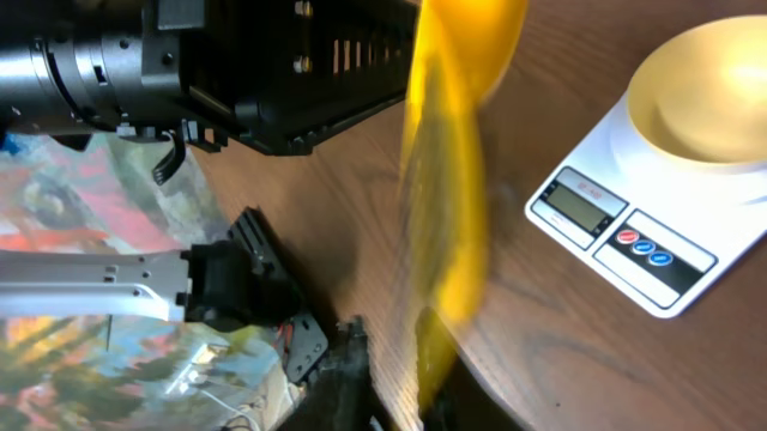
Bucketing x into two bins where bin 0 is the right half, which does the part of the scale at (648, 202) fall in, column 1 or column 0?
column 0
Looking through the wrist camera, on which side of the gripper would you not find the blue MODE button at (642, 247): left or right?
left
